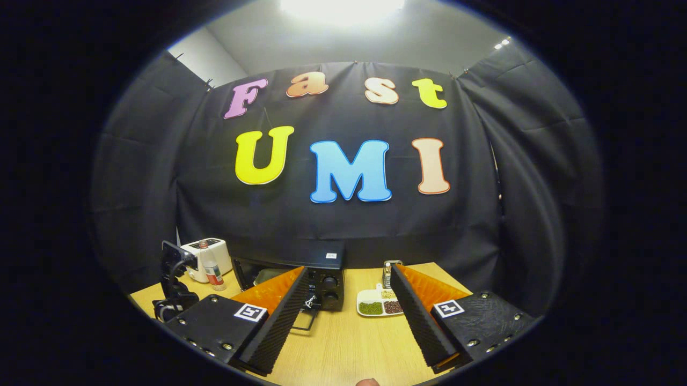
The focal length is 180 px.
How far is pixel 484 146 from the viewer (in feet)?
2.15

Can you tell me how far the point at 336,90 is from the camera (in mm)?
721

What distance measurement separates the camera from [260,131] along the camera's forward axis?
2.377ft

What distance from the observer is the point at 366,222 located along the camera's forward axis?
70.6 centimetres

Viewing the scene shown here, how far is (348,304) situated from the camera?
0.44m

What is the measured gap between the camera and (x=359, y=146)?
27.85 inches

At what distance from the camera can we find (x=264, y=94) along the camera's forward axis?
73.5 centimetres

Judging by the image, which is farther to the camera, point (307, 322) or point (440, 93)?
point (440, 93)

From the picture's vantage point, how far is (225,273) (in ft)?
1.77

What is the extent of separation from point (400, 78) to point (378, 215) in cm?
89.6

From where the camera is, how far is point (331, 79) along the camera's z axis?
725 millimetres

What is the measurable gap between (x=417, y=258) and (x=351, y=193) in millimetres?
459

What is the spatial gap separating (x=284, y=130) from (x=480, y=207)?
1.04m

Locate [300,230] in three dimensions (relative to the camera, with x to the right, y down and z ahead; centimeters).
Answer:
(-19.0, 16.4, 71.3)

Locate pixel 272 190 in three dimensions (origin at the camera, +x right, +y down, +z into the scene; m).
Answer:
(-0.320, -0.034, 0.719)

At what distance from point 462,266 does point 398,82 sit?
3.848ft

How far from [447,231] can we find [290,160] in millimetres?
817

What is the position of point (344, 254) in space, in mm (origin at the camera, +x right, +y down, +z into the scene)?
(-1, 197, 491)

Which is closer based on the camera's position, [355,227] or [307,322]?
[307,322]

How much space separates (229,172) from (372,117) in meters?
0.76

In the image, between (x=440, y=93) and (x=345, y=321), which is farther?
(x=440, y=93)
